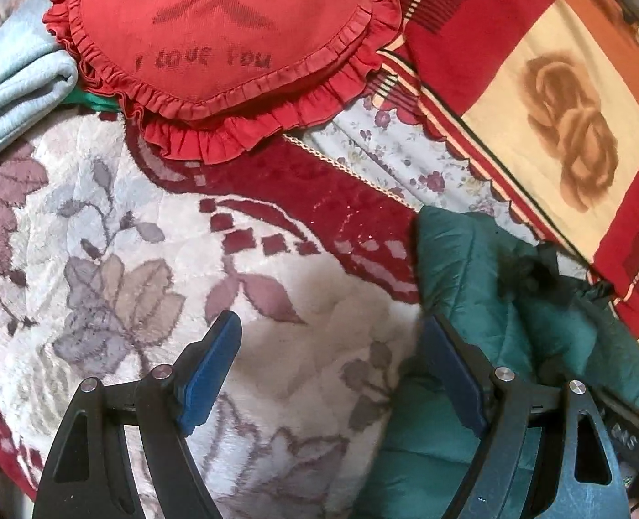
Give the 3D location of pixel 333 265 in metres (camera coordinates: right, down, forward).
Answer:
(0.012, 0.005, 0.246)

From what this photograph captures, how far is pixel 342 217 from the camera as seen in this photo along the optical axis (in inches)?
11.36

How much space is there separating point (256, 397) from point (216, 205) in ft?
0.61

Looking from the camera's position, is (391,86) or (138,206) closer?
(138,206)

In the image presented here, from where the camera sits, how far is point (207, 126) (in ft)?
0.86

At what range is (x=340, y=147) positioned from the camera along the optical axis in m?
0.32

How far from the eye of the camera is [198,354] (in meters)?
0.08

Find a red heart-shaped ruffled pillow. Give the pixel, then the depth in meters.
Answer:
(227, 39), 0.194 meters

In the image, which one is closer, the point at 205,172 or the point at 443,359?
the point at 443,359

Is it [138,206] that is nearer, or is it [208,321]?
[208,321]

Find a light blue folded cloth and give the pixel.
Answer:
[12,80]

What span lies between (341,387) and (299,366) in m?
0.03

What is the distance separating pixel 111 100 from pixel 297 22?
0.20 m

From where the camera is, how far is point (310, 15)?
0.21m

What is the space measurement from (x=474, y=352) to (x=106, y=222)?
296 mm

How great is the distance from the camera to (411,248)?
0.924ft

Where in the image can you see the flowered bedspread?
[108,267]

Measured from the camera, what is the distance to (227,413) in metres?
0.15

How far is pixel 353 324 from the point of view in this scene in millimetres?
208

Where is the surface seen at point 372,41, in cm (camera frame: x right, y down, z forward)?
(6.1, -26.3, 26.2)
